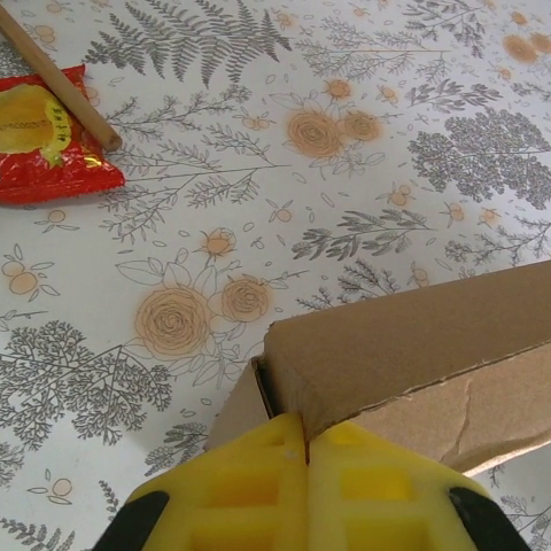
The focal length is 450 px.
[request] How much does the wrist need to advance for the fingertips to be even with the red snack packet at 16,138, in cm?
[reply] 17 cm in the pointing direction.
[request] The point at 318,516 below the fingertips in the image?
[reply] Yes.
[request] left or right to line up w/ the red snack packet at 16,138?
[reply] Confirmed: left.
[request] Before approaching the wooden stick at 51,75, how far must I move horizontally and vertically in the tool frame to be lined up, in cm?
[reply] It's 15 cm to the left and 6 cm up.
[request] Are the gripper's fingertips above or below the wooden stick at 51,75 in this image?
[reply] The gripper's fingertips appear below the wooden stick at 51,75 in the image.
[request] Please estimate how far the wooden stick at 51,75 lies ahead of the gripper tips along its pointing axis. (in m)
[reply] 0.22 m in the pointing direction.
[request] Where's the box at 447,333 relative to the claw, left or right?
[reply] Easy: right.
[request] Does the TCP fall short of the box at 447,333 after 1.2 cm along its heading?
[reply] Yes.
